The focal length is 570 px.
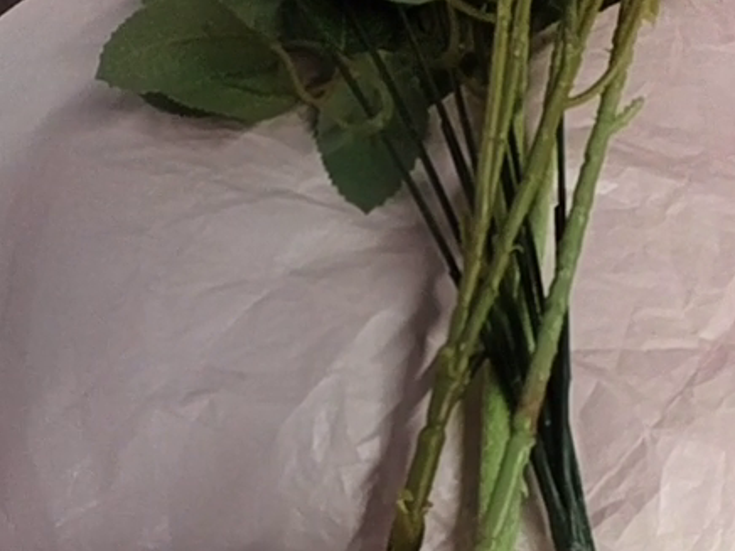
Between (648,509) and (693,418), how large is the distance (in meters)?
0.028

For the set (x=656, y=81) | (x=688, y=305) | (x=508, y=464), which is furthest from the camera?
(x=656, y=81)

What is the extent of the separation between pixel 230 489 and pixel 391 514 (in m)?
0.039

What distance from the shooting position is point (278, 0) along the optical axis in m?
0.145

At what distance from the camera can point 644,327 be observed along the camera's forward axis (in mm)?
138

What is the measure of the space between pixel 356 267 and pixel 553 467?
70mm

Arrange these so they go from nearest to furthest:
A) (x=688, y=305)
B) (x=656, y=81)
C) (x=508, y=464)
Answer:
(x=508, y=464)
(x=688, y=305)
(x=656, y=81)

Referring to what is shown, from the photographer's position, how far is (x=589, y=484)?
121 mm

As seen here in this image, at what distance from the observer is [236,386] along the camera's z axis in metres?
0.134

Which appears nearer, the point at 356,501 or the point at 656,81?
the point at 356,501

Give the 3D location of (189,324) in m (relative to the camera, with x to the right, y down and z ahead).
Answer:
(-0.046, 0.012, 0.141)

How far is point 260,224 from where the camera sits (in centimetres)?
15.2

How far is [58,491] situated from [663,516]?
154mm

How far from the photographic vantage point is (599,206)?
0.153 meters

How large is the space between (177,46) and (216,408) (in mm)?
94

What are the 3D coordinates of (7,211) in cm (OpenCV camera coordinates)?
(-11.5, -2.3, 15.6)

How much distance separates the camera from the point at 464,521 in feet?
0.388

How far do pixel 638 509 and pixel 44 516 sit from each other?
0.151 metres

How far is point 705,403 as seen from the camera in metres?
0.128

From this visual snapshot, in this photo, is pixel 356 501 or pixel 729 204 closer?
pixel 356 501

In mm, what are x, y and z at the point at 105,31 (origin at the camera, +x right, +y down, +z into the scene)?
(-99, -93, 186)

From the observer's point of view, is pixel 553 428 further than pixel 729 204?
No

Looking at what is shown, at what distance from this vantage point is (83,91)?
17.4 centimetres
